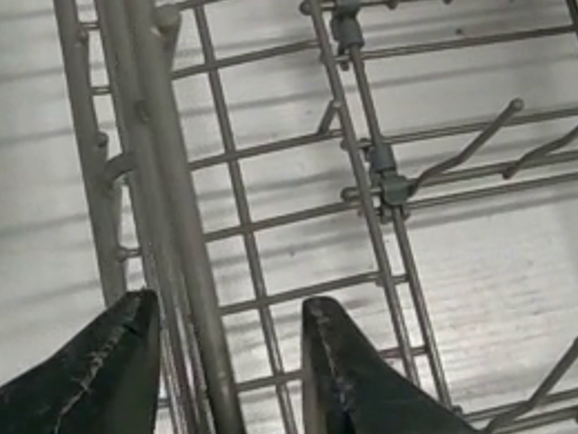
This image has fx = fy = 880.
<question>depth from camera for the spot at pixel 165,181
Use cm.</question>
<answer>15.0 cm</answer>
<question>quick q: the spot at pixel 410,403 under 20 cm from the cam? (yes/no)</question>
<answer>yes</answer>
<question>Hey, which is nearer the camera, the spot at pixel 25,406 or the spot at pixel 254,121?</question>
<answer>the spot at pixel 25,406</answer>
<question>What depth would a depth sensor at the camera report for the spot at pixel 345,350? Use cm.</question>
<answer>11.1 cm</answer>
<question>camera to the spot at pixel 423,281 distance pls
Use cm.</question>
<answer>38.4 cm</answer>
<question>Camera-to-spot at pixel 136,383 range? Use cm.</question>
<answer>10.0 cm</answer>
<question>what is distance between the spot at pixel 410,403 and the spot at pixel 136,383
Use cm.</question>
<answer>3.1 cm</answer>
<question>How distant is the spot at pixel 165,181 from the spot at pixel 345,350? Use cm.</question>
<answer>5.3 cm</answer>
